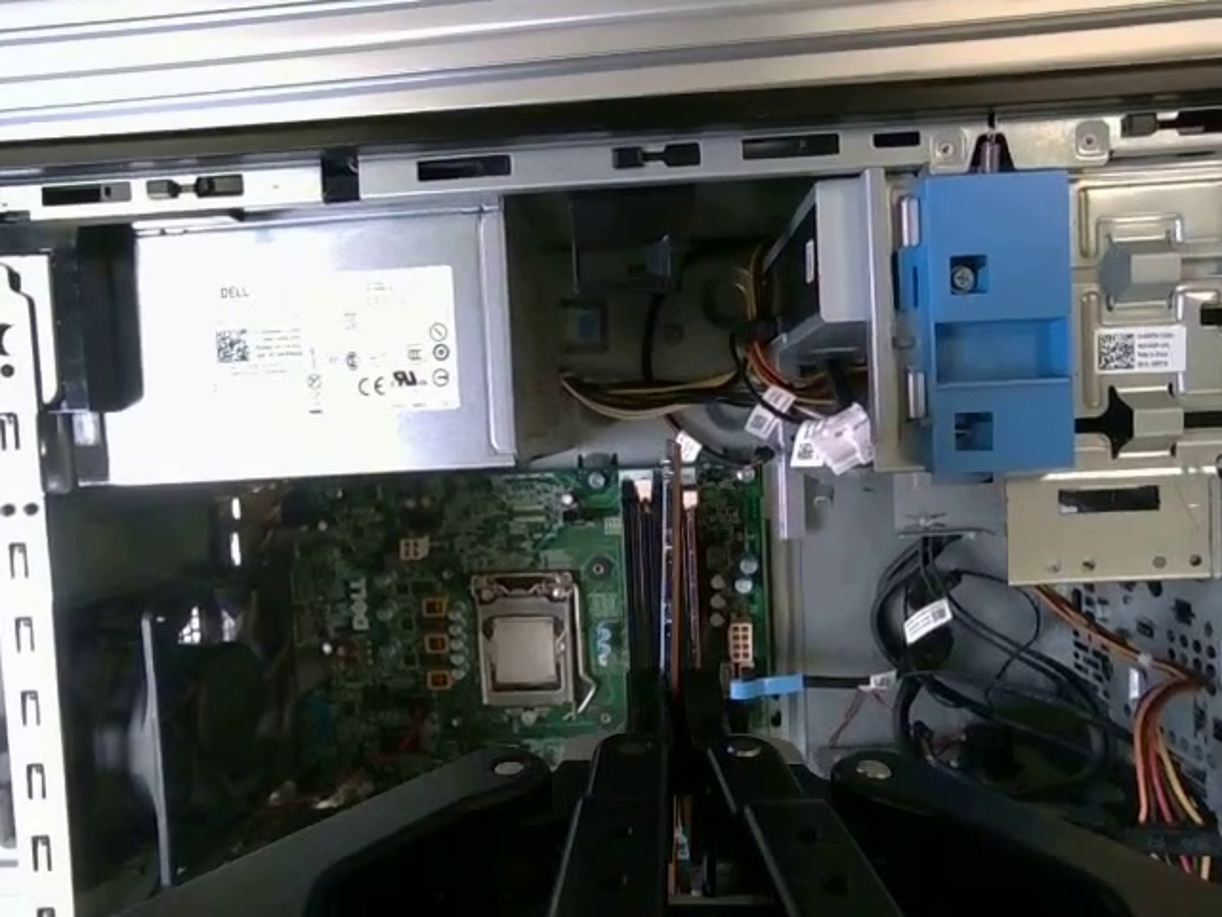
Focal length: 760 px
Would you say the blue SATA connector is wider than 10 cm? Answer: No
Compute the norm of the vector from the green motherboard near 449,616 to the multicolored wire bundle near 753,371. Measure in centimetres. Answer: 18.7 cm
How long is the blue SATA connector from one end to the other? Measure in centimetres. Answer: 8.2 cm
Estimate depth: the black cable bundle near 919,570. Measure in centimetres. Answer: 36.8 cm
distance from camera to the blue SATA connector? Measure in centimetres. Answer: 20.8 cm
